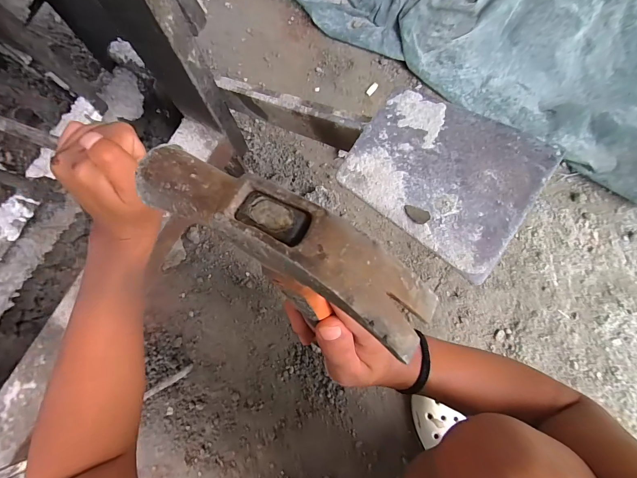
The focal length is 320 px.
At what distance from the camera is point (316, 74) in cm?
66.0

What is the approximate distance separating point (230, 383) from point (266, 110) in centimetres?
43.9

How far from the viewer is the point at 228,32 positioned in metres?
0.675

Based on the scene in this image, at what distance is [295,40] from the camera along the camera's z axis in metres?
0.672

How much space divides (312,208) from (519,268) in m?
0.602

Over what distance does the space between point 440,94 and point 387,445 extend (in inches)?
25.41

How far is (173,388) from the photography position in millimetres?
537

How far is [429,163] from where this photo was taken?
27.8 cm

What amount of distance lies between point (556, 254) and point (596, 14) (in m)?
0.418

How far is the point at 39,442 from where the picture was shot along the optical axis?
25.4 centimetres

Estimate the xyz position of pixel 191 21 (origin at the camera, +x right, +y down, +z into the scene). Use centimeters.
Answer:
(-16.9, -28.9, 42.5)

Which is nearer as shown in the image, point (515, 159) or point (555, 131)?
point (515, 159)

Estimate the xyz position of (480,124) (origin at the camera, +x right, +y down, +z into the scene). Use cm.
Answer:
(14.0, -9.9, 27.9)

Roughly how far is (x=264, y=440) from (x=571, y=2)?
90.3cm

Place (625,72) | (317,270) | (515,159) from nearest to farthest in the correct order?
(317,270)
(515,159)
(625,72)

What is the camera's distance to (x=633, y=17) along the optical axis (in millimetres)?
553

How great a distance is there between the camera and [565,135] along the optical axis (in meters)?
0.588

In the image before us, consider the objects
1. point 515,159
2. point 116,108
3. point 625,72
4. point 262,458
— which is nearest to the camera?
point 515,159

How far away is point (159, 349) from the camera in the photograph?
55.6cm

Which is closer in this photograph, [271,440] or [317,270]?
[317,270]

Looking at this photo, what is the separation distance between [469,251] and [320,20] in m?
0.618

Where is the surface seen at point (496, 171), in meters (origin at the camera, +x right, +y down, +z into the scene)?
(0.147, -0.057, 0.269)

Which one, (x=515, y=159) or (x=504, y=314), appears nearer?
(x=515, y=159)
